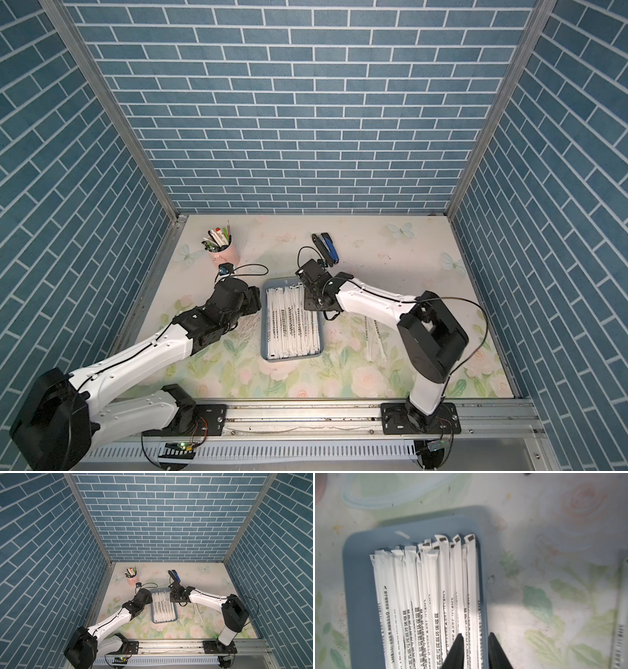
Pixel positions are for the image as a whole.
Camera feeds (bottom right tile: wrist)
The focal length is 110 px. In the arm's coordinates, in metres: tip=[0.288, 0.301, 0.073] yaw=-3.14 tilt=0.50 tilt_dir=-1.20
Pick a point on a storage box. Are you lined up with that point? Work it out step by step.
Storage box: pixel (360, 577)
Going straight down, the gripper lands at: (480, 614)
Error right in the picture ≈ -0.169 m
Error up in the picture ≈ 0.044 m
Picture right, in the arm's axes = (cos(yaw), sin(yaw)) = (cos(-3.14), sin(-3.14)) = (-1.000, -0.002)
Picture up, in the arm's axes = (-sin(yaw), cos(yaw)) = (0.002, -1.000)
Move = error right × picture right + error up × picture up = -0.169 × (-1.000, -0.002) + 0.044 × (0.002, -1.000) = (0.169, -0.044) m
New position = tip + move = (0.288, 0.301) + (0.169, -0.044) = (0.457, 0.257) m
Distance to move = √(0.169² + (-0.044)²) = 0.175 m
Lined up (within 0.02 m)? 0.175 ≥ 0.02, so no
